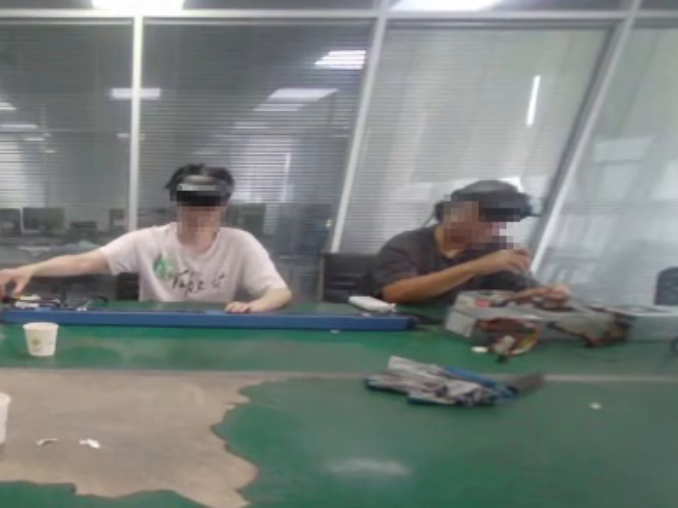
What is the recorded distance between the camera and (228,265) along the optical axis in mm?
1960

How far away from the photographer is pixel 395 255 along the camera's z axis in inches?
91.82

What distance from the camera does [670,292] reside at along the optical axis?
3179 millimetres

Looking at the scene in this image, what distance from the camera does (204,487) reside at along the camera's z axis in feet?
1.87

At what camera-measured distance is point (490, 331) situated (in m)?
1.57
